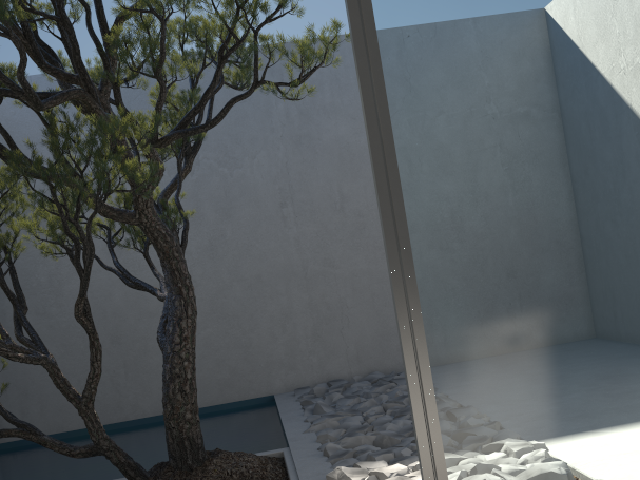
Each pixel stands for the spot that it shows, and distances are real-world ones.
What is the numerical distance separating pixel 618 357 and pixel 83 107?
11.0ft

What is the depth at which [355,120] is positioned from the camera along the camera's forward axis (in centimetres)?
754

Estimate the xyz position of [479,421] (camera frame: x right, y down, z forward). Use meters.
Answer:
(0.27, 0.31, 1.59)

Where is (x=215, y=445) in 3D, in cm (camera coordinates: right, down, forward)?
(-65, 128, 577)

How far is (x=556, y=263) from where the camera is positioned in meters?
1.61

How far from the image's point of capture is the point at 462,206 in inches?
63.0

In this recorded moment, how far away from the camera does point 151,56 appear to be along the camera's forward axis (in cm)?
369

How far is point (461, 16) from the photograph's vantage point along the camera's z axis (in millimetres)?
1616

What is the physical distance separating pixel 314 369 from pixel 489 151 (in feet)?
19.5

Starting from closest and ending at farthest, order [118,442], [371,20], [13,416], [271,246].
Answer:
1. [371,20]
2. [13,416]
3. [118,442]
4. [271,246]

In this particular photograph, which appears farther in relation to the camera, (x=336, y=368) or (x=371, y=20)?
(x=336, y=368)

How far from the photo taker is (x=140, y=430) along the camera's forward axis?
6.95 m

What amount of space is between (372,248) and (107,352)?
2.24 metres

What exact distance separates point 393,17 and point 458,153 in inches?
10.1

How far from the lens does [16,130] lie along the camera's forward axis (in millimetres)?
7307

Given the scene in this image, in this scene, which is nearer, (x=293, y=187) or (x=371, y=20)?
(x=371, y=20)

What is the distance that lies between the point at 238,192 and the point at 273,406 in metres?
1.71

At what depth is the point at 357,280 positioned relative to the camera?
7.48 m

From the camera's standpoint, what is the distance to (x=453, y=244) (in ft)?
5.24

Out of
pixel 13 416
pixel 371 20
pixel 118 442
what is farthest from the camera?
pixel 118 442

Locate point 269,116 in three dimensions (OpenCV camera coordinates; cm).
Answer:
(-40, -98, 748)

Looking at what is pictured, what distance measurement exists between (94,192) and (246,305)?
3527 millimetres

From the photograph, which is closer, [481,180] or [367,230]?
[481,180]
